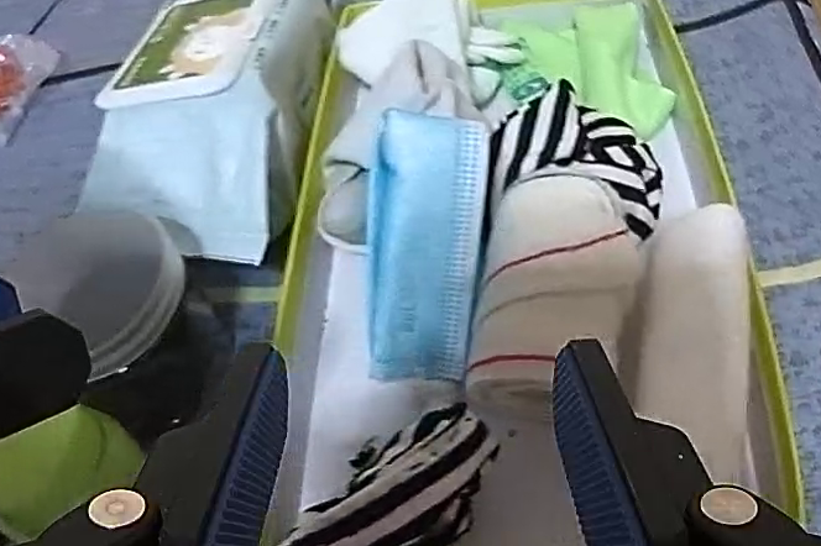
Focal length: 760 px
Determine the physical width of the blue face mask seen at x=427, y=187. I need it in inches.
Answer:
Measured across, the blue face mask seen at x=427, y=187 comes to 1.4in.
dist the blue face mask seen at x=427, y=187 to the white cloth seen at x=564, y=260? I need it in inches.
Answer:
Straight-line distance, the blue face mask seen at x=427, y=187 to the white cloth seen at x=564, y=260: 1.8in.
Give me a length estimate for the blue face mask seen at x=427, y=187. I need it in inches.
Answer:
Judging from the image, the blue face mask seen at x=427, y=187 is about 3.3in long.
Can you tell how far the green cloth seen at x=591, y=53 is from the camera? I need it in inches.
Answer:
The range from the camera to the green cloth seen at x=591, y=53 is 12.9in.
